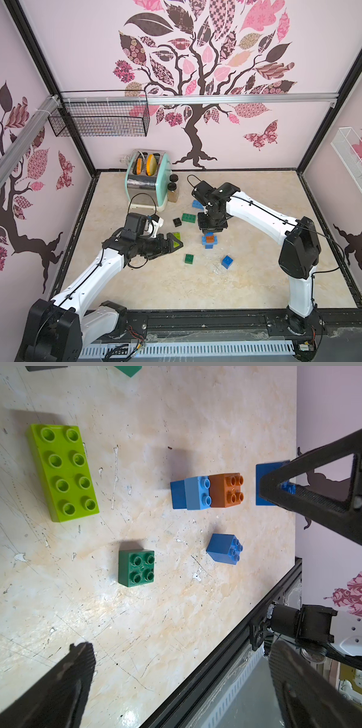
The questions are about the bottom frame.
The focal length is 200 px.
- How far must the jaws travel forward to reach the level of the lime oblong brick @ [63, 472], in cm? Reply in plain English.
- The forward offset of the lime oblong brick @ [63, 472] from the gripper's fingertips along the approach axis is 9.1 cm.
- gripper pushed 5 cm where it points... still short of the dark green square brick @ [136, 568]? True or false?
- true
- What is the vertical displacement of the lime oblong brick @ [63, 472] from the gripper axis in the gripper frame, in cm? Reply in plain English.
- On the wrist cam picture, the lime oblong brick @ [63, 472] is away from where the fingers aim, vertically, by 6.2 cm up.
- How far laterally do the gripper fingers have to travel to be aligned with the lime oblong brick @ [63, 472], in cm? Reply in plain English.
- Measured sideways from the fingers, the position of the lime oblong brick @ [63, 472] is 8.5 cm left.
